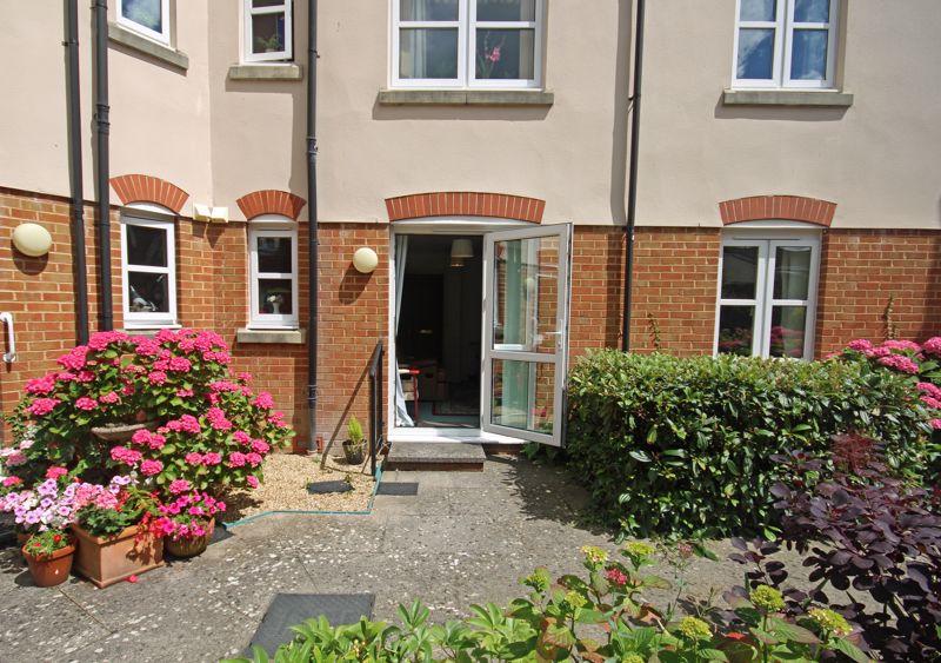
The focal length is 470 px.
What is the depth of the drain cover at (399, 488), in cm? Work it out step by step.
Edges: (377, 488), (418, 488)
True span ~ 36.8 cm
Span in the image = 418 - 377 = 41 px
Depth = focal length * true span / span in the image = 470 * 36.8 / 41 = 421.9 cm
